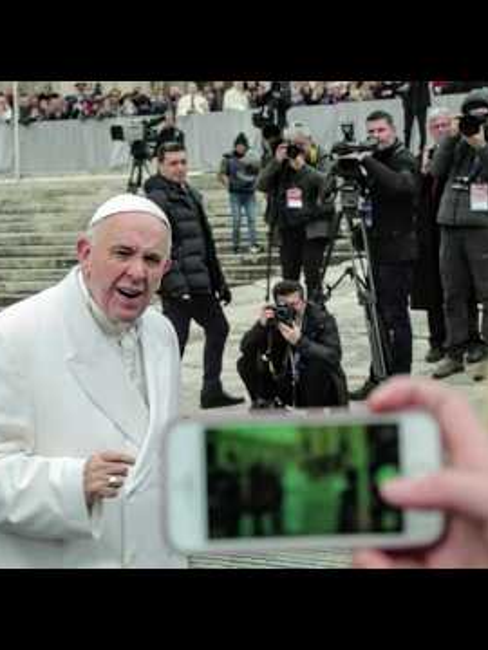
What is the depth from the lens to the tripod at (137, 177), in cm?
1380.1
